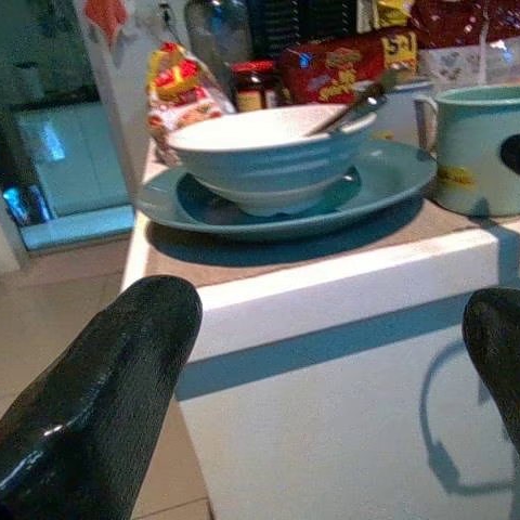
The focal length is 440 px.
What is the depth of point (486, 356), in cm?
9.3
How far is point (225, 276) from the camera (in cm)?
27.1
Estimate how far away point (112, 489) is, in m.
0.066
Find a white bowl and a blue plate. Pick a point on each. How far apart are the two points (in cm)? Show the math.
White bowl: at (252, 157), depth ≈ 27.2 cm
Blue plate: at (390, 173), depth ≈ 35.5 cm
Gap in the image plane ≈ 10.4 cm
Depth gap = 35.5 − 27.2 = 8.3 cm
Total distance = √(gap in the image plane² + depth gap²) = √(10.4² + 8.3²) = 13.3 cm
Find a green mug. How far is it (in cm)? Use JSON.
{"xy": [477, 116], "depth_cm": 28.0}
